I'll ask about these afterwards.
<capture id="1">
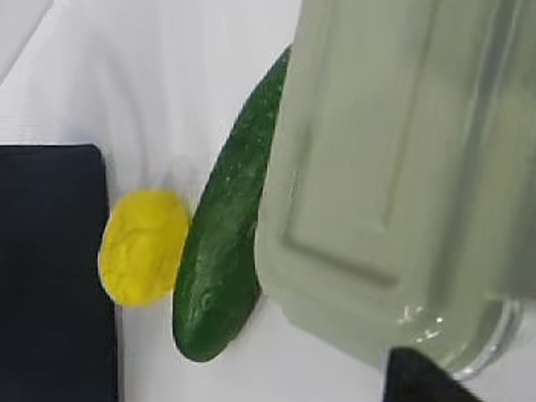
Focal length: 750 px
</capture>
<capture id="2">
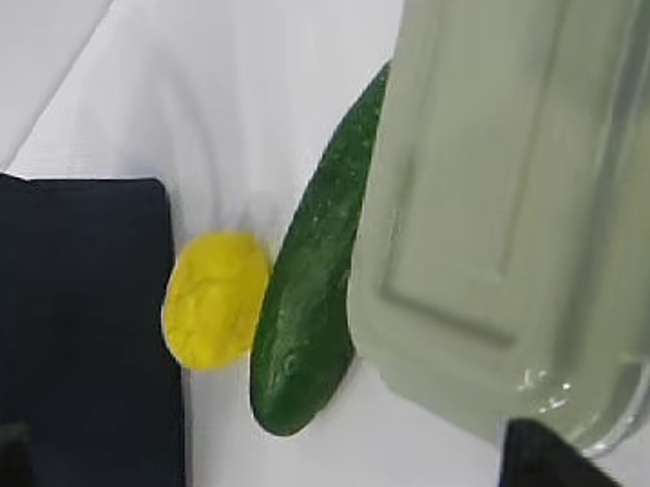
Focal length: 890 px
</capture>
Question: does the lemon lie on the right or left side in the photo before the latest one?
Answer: left

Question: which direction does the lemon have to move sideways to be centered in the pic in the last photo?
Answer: right

